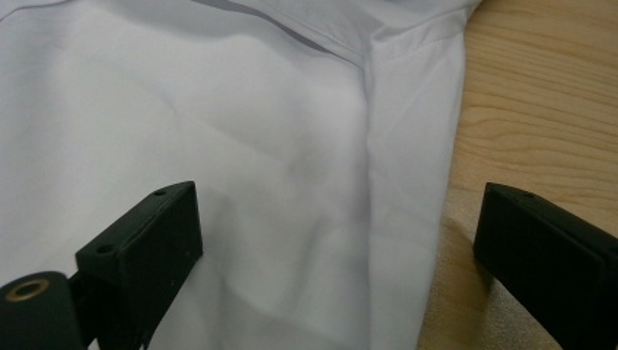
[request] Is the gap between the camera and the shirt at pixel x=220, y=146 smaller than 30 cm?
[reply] Yes
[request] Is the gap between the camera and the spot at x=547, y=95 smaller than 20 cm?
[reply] Yes
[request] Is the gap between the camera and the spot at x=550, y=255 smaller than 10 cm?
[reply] Yes
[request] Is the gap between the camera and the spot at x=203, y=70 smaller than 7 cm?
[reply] No
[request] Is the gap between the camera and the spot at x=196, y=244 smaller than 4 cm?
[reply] No
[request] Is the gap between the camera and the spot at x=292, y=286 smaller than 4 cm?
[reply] No
